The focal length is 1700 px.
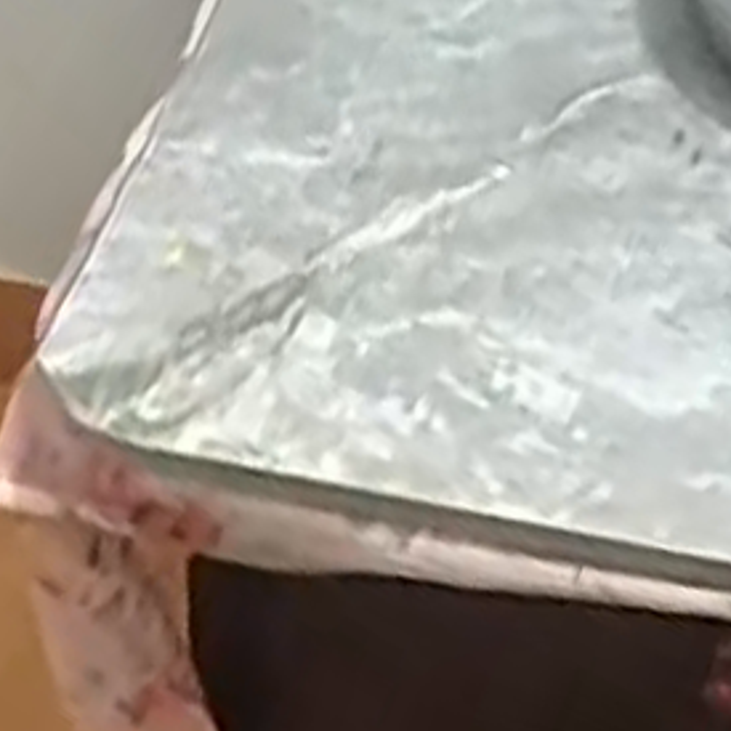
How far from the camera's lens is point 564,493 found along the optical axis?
0.41 meters

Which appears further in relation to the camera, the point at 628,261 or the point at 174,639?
the point at 174,639

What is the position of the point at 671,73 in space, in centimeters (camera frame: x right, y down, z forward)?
(9.5, -9.0, 51.9)

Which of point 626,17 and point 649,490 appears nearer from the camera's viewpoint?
point 649,490

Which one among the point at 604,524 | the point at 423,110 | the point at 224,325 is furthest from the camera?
the point at 423,110

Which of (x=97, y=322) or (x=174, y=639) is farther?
(x=174, y=639)

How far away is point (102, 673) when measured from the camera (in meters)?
0.57

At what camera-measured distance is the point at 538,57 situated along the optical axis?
533 millimetres

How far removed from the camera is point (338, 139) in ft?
1.62

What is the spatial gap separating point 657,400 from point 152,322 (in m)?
0.13

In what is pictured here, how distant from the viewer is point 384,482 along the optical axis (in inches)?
16.02

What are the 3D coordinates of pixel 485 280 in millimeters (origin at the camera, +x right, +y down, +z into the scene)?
(32, -23, 459)

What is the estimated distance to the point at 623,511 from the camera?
406 millimetres

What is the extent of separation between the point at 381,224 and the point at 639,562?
0.12 metres

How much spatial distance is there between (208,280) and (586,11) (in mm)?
177

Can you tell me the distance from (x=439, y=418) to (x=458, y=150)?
0.10 m

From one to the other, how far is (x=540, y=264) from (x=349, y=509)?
9.5cm

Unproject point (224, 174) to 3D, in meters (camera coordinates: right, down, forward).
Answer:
(-0.040, -0.054, 0.483)

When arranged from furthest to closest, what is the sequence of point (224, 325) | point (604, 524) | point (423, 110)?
1. point (423, 110)
2. point (224, 325)
3. point (604, 524)

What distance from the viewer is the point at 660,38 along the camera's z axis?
20.63 inches

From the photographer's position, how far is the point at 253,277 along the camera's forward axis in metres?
0.45

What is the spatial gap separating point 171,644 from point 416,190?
6.45 inches

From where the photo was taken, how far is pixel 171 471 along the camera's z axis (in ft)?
1.37
